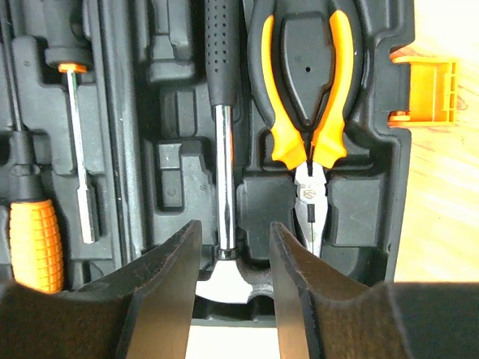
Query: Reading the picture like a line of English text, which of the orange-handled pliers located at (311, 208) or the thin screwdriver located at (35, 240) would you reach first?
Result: the thin screwdriver
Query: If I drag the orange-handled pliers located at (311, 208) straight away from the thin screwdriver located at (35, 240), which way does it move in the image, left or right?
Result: right
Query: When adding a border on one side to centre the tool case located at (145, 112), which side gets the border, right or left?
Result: left
